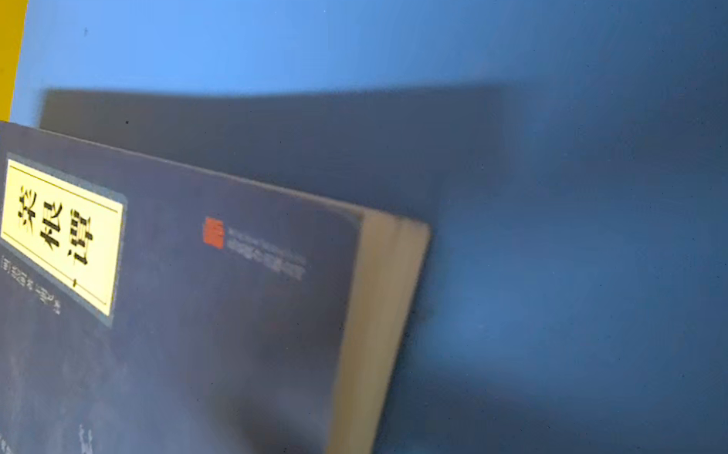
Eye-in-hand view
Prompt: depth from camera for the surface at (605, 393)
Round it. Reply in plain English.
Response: From the viewpoint of this photo, the surface at (605, 393) is 3 in away.

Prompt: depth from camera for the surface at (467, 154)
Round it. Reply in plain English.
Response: From the viewpoint of this photo, the surface at (467, 154) is 4 in away.

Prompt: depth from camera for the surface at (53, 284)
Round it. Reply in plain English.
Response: From the viewpoint of this photo, the surface at (53, 284) is 6 in away.

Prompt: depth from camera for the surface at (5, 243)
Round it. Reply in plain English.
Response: From the viewpoint of this photo, the surface at (5, 243) is 7 in away.

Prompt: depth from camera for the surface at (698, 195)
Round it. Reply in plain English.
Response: From the viewpoint of this photo, the surface at (698, 195) is 3 in away.

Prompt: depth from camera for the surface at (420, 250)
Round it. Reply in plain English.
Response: From the viewpoint of this photo, the surface at (420, 250) is 4 in away.

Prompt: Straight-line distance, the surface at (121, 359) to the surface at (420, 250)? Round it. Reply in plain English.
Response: A string stretched from the surface at (121, 359) to the surface at (420, 250) would measure 3 in.

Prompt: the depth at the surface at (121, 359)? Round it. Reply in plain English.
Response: The z-distance from the camera to the surface at (121, 359) is 5 in.

